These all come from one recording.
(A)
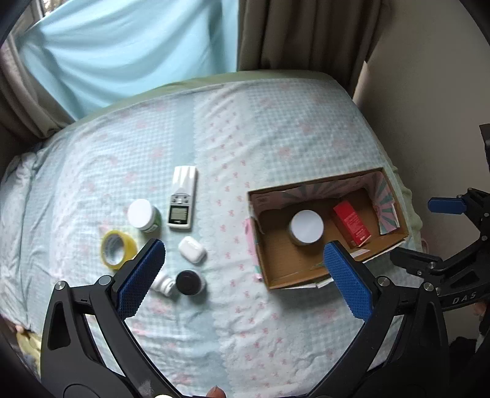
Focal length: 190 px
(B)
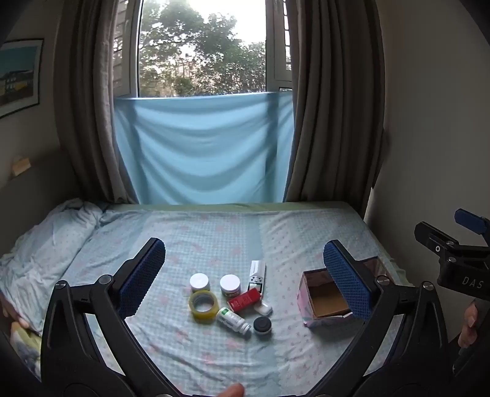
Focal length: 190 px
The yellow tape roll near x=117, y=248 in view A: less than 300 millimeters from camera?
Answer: no
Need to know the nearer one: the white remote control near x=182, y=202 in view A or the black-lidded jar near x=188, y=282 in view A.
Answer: The black-lidded jar is in front.
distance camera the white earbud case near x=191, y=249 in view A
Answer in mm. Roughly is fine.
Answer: Estimated at 372 millimeters.
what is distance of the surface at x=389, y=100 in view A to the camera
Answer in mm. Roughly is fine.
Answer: It's 539 millimeters away.
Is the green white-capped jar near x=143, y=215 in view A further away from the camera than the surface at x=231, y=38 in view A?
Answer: no
